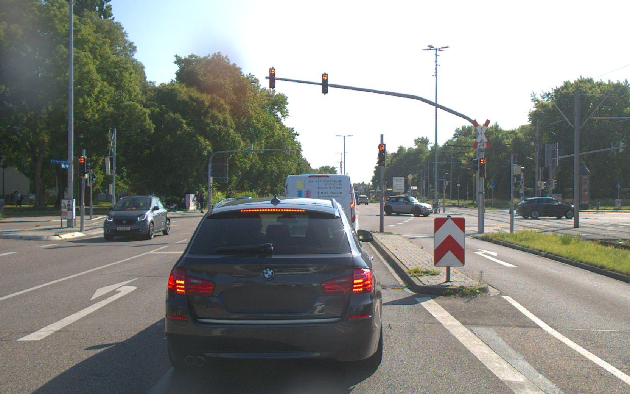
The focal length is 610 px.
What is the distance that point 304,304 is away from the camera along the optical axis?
4.54m

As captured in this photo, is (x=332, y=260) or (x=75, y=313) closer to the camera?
(x=332, y=260)

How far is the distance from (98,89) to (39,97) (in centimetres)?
436

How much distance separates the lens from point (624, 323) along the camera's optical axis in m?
7.58

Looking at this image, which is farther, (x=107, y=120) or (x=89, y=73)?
(x=107, y=120)

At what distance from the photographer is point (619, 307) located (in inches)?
337

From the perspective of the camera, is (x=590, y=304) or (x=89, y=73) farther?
(x=89, y=73)

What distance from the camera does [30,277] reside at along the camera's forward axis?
1196cm

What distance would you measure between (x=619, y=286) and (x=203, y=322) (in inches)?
351

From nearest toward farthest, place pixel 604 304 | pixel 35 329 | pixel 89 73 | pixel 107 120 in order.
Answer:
pixel 35 329
pixel 604 304
pixel 89 73
pixel 107 120

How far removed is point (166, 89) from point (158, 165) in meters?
6.99

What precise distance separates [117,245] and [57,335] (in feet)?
44.6

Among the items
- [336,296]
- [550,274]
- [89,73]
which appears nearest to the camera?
[336,296]

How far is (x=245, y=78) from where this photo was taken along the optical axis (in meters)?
68.3

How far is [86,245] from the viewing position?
20.0 m

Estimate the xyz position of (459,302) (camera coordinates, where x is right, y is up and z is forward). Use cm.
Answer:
(209, -146, 880)

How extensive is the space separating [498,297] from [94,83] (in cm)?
4417

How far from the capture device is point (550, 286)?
403 inches

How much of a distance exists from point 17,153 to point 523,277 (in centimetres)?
5244

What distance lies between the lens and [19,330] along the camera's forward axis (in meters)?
7.18

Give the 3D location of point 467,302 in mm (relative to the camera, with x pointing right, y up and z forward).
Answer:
(2202, -1453, 8739)

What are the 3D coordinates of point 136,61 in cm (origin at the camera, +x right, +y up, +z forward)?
(-1744, 1266, 6035)

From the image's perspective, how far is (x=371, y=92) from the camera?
2689cm
